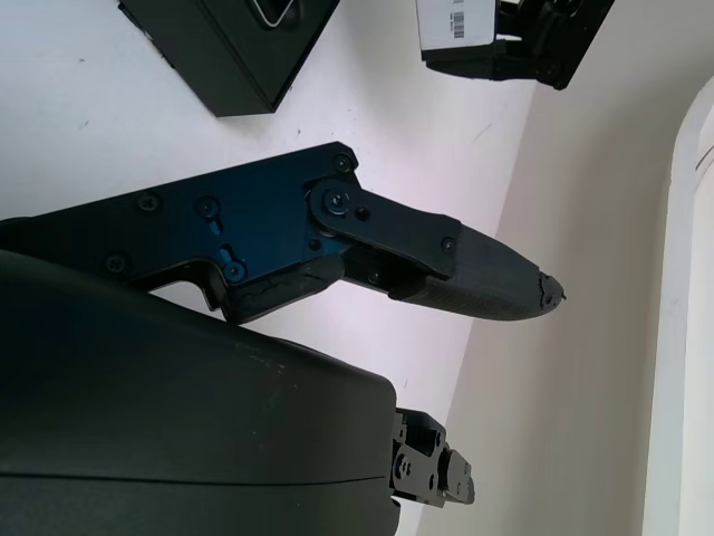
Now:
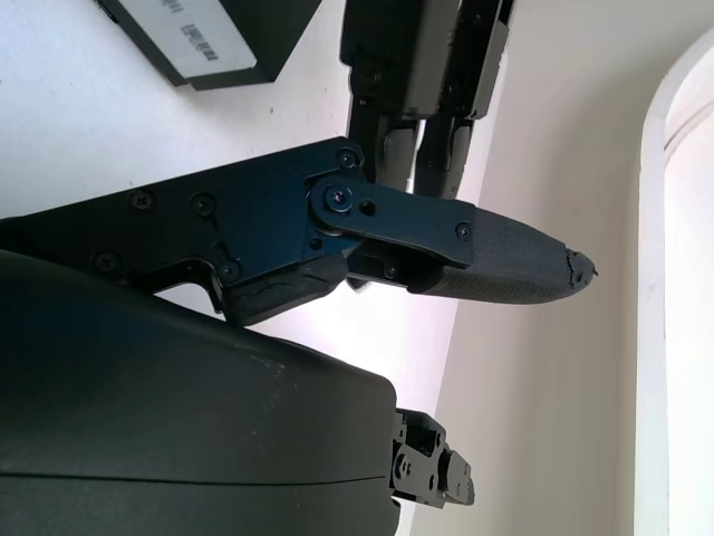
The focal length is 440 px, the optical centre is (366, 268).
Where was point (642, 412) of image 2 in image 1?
[657, 426]
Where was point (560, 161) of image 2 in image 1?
[591, 172]
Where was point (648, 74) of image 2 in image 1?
[686, 86]
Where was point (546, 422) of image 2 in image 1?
[562, 431]
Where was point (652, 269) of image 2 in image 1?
[675, 284]
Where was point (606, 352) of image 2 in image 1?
[627, 365]
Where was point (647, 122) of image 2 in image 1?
[679, 136]
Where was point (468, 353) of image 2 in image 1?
[488, 359]
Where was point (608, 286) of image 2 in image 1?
[633, 299]
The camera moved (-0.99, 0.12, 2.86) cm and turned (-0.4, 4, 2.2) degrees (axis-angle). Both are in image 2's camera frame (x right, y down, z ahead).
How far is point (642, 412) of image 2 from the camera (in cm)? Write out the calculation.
Match in image 1: (657, 426)
Lens distortion: small
With the camera's turn undone = (657, 426) rotated by (0.4, -4, -2.2) degrees = (620, 406)
Parallax in x = 620 - 642 = -22 px
Pixels from centre = 620 - 366 = 254 px
Depth = (focal length * move right - pixels from centre * move ahead) / parallax = (440 * (-0.99) - 254 * 2.86) / (-22) = (-435.6 - 726.44) / (-22) = -1162.04 / (-22) = 52.8 cm
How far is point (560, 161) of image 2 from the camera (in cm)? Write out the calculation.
Match in image 1: (591, 172)
Lens distortion: small
With the camera's turn undone = (591, 172) rotated by (0.4, -4, -2.2) degrees = (550, 164)
Parallax in x = 550 - 560 = -10 px
Pixels from centre = 550 - 366 = 184 px
Depth = (focal length * move right - pixels from centre * move ahead) / parallax = (440 * (-0.99) - 184 * 2.86) / (-10) = (-435.6 - 526.24) / (-10) = -961.84 / (-10) = 96.2 cm
